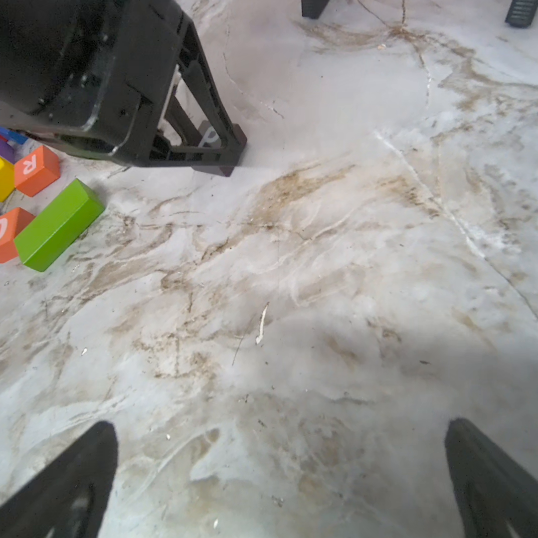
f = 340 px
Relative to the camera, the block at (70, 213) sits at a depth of 23.0 cm.
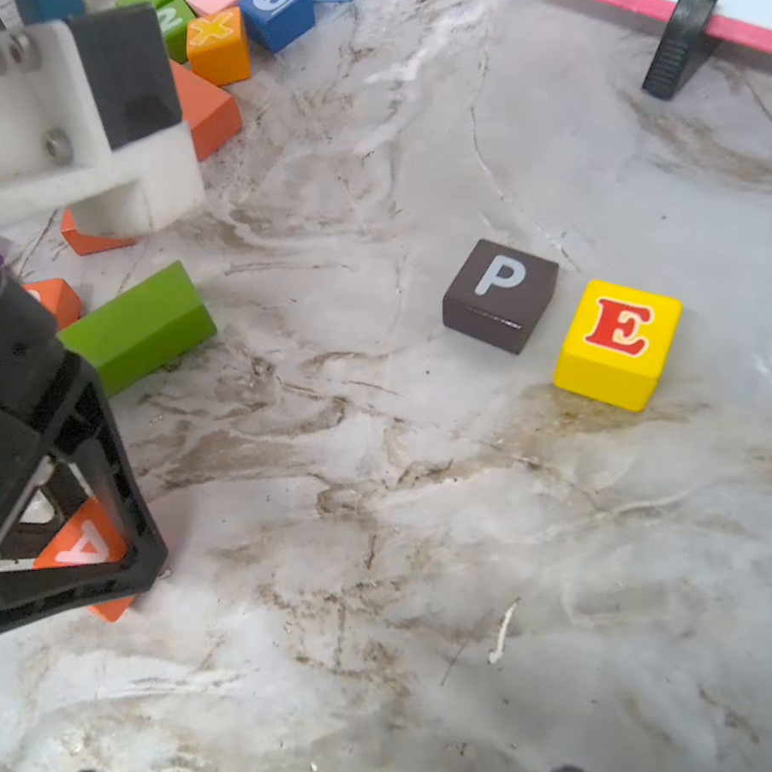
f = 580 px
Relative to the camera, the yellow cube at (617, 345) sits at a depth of 17.5 cm.
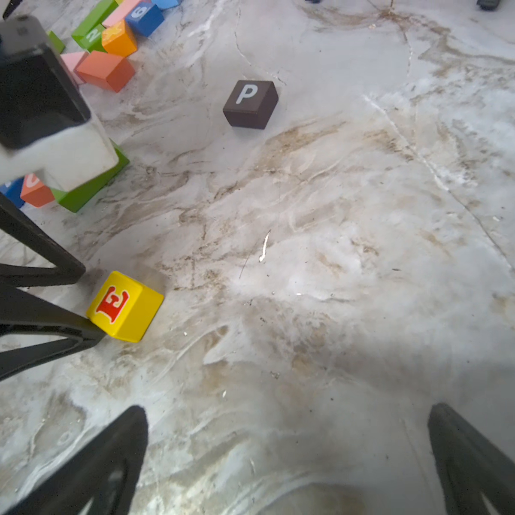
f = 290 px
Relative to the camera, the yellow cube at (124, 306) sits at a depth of 16.0 cm.
